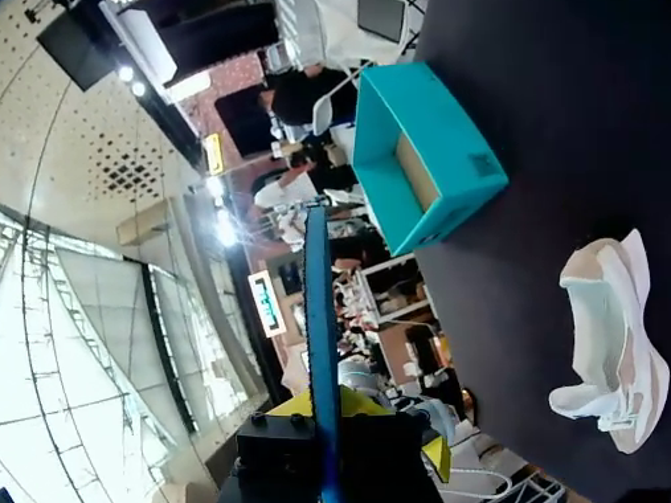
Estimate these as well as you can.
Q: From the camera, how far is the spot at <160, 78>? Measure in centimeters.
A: 434.5cm
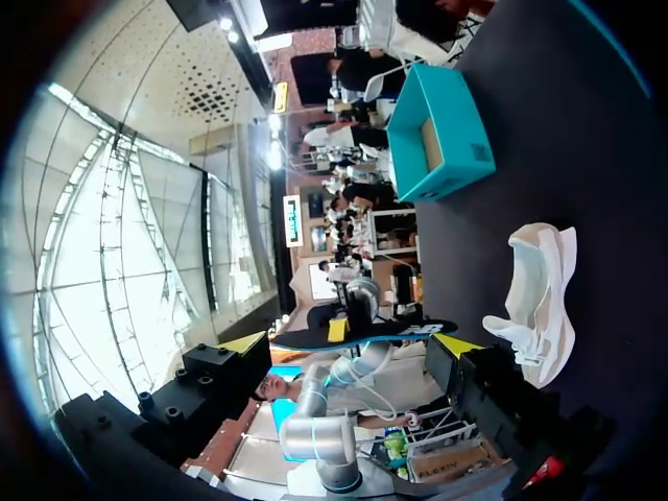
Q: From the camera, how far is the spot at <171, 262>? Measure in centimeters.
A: 375.0cm
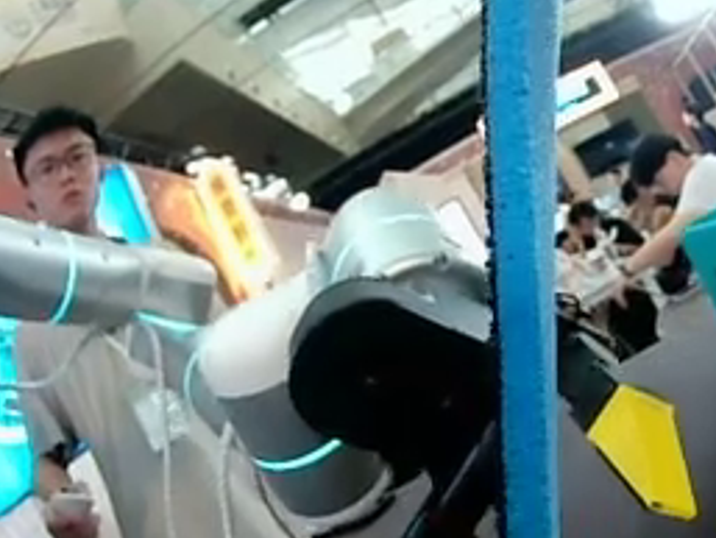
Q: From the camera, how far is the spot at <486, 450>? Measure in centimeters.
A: 23.2cm
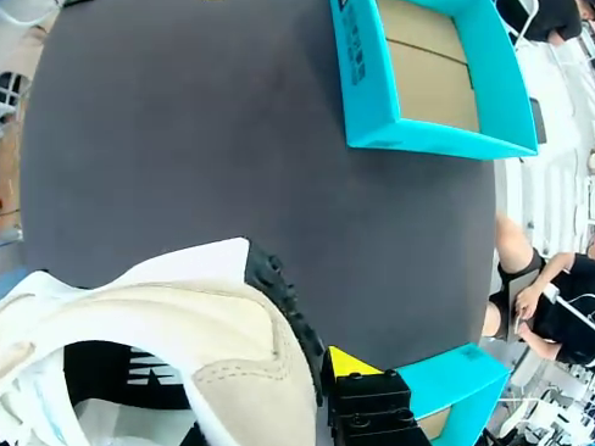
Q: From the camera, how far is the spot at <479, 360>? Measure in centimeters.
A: 37.5cm
